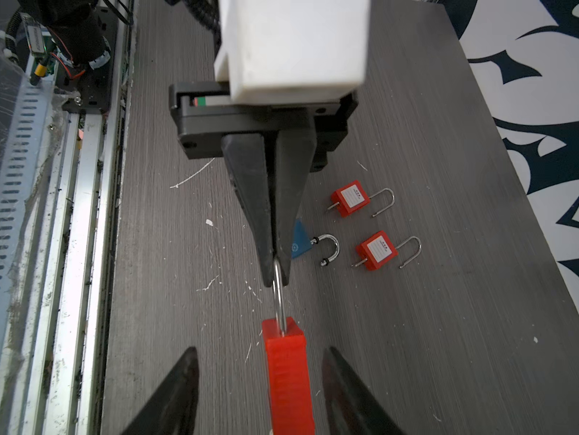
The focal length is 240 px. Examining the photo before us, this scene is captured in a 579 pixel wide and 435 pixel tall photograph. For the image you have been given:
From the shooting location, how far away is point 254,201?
12.7cm

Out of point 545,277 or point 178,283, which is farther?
point 545,277

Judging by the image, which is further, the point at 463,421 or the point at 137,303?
the point at 463,421

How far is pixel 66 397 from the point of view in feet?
0.749

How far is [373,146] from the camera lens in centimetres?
45.6

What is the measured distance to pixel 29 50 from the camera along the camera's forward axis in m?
0.323

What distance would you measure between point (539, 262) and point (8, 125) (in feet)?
2.783

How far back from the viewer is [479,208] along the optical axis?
47.6 cm

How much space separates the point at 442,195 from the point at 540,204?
214mm

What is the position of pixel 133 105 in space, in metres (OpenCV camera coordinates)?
(-0.243, -0.163, 0.356)

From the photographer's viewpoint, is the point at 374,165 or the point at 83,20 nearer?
the point at 83,20

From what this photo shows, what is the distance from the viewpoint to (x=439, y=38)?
0.622 metres

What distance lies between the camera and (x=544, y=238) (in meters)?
0.496

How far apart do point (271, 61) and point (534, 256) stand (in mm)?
603

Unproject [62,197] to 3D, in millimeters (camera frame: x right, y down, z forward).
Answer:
(-294, -25, 285)

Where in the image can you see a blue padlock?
(301, 243)

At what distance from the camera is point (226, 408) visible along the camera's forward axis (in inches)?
10.58

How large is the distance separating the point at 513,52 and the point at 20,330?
0.912 m
